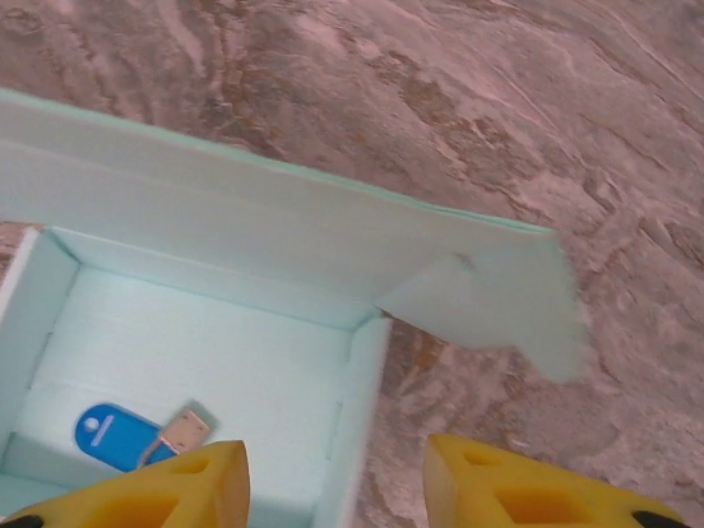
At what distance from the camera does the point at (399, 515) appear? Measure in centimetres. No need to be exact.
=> 23 centimetres
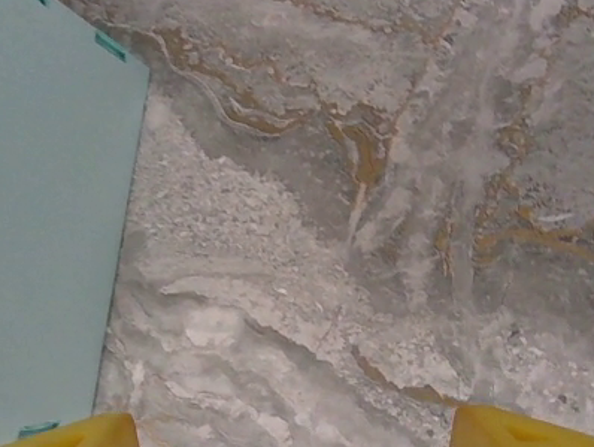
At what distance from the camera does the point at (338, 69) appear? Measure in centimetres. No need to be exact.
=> 22 centimetres
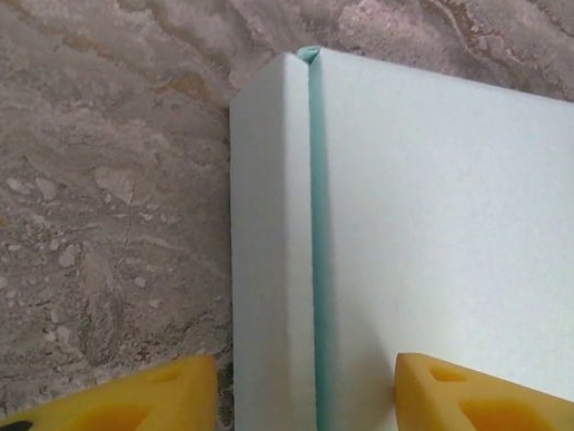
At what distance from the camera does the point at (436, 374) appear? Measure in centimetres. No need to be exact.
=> 8 centimetres
